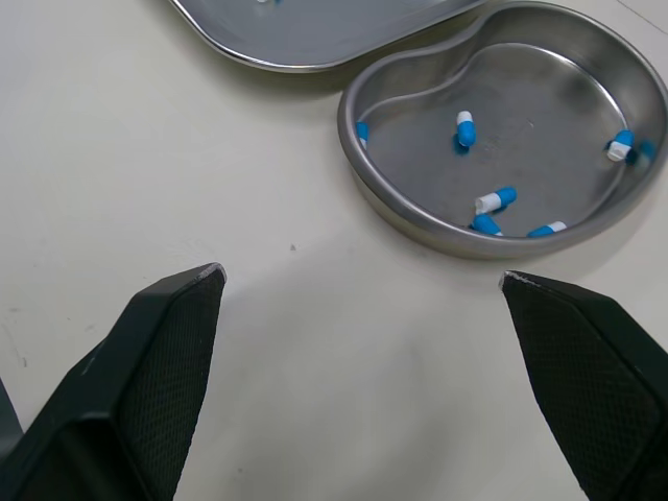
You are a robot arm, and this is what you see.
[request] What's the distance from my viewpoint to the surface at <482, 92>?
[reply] Estimated at 21.6 cm.
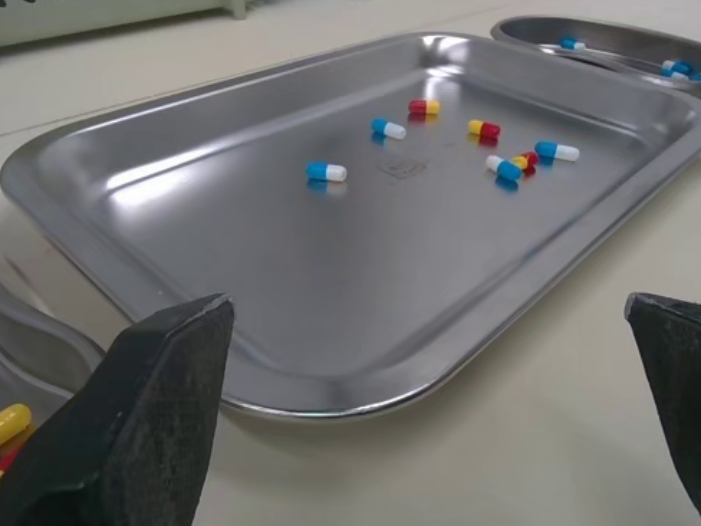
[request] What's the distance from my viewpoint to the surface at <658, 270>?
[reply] Estimated at 20.8 cm.
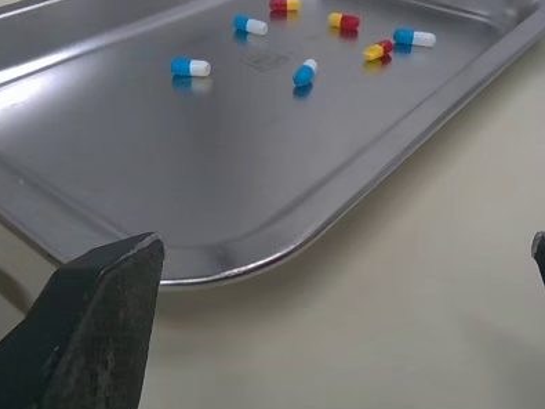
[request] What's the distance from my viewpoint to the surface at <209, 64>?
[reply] Estimated at 26.1 cm.
